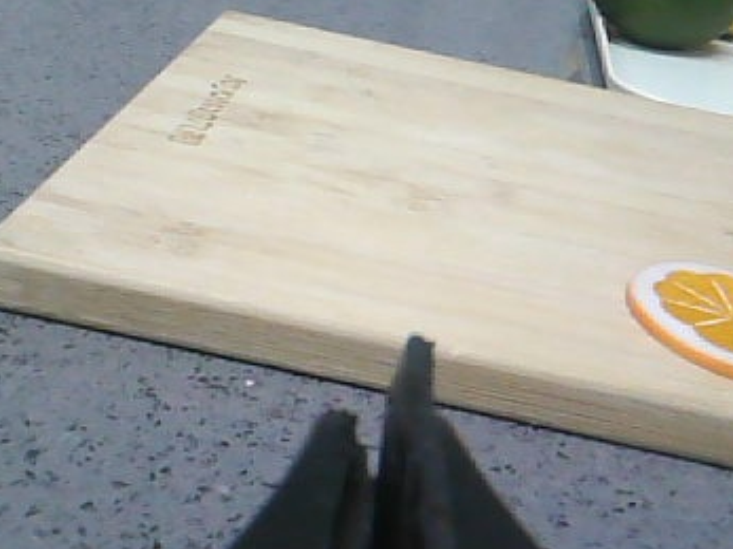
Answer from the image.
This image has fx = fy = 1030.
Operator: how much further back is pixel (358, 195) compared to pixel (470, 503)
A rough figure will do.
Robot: 22 cm
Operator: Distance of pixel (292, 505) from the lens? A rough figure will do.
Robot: 10 cm
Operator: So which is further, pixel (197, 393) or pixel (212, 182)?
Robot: Pixel (212, 182)
